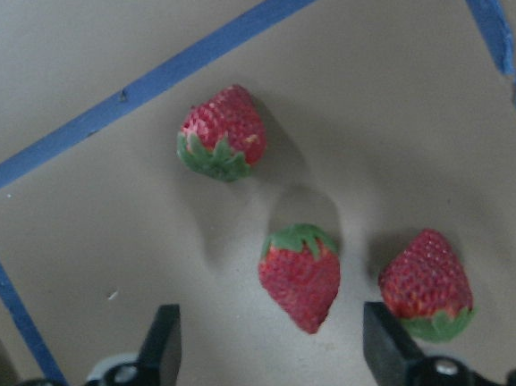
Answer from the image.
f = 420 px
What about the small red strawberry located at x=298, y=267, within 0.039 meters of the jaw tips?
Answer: Yes.
